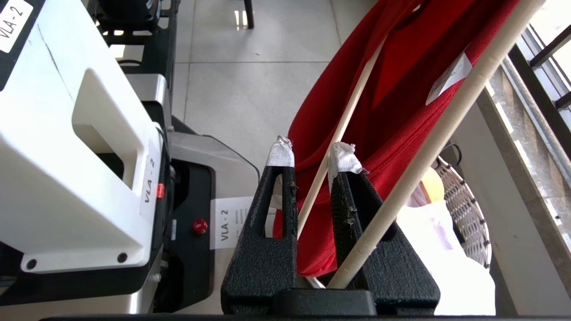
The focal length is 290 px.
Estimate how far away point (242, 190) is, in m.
0.614
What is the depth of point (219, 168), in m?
0.638
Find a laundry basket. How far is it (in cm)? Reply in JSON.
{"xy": [470, 226], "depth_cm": 53.8}
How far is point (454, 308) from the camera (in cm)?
42.7
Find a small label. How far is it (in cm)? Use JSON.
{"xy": [229, 208], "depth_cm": 59.4}
